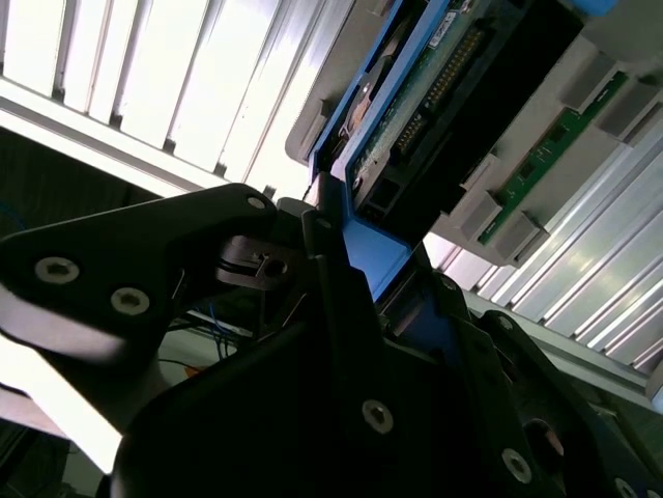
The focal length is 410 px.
- I need the actual distance from the point at (184, 67) to the point at (116, 344), not the on-screen one. (in m) Return JSON.
- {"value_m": 0.257}
- Given the point at (379, 341) and the point at (184, 67), return the one farther from the camera. Return JSON.
- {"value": "point at (184, 67)"}
- Which object lies further away from the lens, the point at (116, 344) or the point at (526, 226)? Return JSON.
- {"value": "point at (526, 226)"}
- What is the distance between the camera and the point at (472, 402)? (in m) Return JSON.
- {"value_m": 0.077}
- Which one is farther, camera-wise: the point at (487, 237) or the point at (18, 459)? Return JSON.
- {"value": "point at (18, 459)"}
